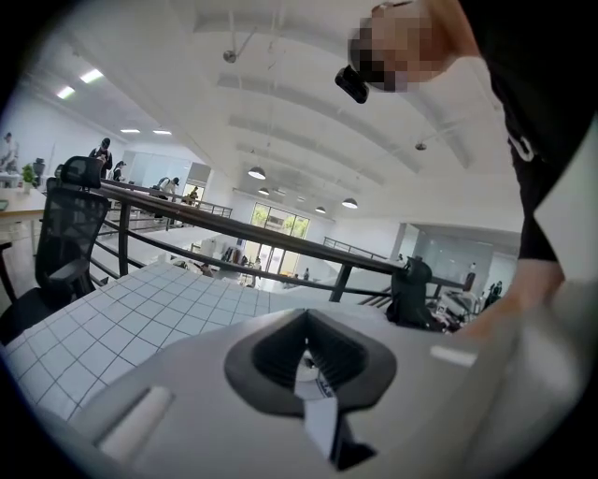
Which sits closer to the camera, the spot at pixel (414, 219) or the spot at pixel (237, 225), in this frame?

The spot at pixel (237, 225).

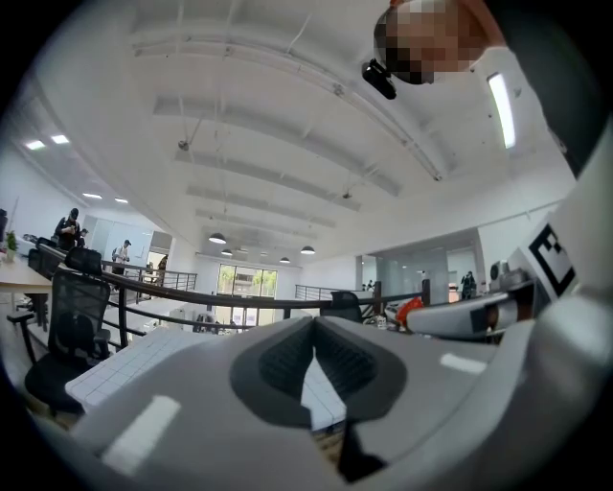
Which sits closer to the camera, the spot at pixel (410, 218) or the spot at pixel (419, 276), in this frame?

The spot at pixel (410, 218).

